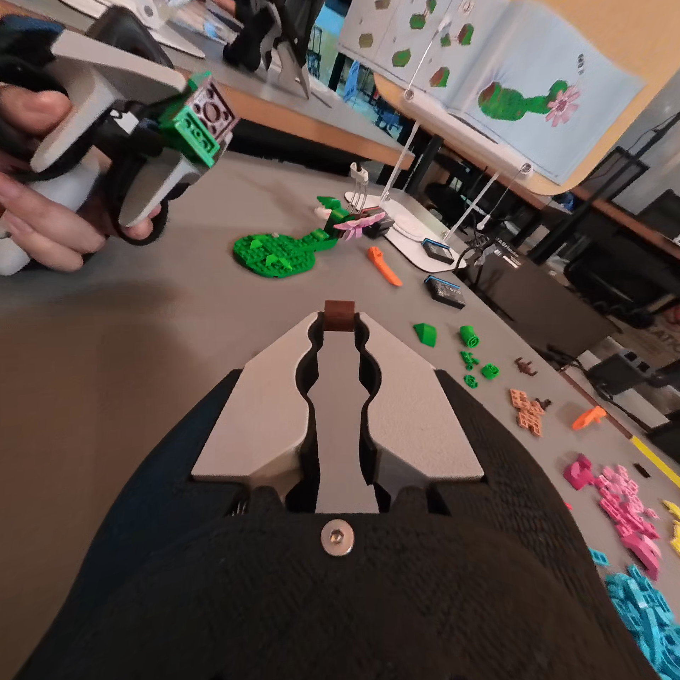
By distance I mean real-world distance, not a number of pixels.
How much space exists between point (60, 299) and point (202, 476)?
0.196 meters

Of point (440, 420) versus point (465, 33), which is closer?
point (440, 420)

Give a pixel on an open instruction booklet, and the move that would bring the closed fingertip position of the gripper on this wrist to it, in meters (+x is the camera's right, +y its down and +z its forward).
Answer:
[515,73], offset (0.222, -0.323, 0.207)

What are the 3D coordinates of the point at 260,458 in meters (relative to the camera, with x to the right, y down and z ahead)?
(-0.019, 0.028, 0.068)

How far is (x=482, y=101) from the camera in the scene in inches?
14.84

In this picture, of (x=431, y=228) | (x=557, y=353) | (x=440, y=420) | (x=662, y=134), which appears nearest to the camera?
(x=440, y=420)

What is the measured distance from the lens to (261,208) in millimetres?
363

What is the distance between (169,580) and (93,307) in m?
0.204

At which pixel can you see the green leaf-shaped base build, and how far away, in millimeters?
(276,254), 290 millimeters

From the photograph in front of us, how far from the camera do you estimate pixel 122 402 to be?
0.158m

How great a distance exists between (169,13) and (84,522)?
61.2 cm

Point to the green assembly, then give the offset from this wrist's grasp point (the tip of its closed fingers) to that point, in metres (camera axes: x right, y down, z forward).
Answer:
(191, 136), offset (-0.055, -0.062, -0.048)

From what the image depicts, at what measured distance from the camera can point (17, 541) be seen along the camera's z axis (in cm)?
11.2

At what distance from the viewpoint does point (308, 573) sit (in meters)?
0.046

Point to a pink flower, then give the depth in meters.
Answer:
(358, 225), 0.335 meters

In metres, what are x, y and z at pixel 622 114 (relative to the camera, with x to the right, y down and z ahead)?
(0.359, -0.287, 0.363)

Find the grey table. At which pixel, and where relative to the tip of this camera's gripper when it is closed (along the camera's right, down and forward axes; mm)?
[110,367], offset (-134, 30, 14)

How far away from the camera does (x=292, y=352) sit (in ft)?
0.339

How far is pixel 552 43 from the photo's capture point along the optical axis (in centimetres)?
34.4

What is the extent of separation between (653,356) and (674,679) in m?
3.920

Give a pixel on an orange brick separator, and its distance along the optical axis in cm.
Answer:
(385, 265), 38.6 cm

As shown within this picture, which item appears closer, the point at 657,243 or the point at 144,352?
the point at 144,352

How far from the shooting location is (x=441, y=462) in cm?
6.7
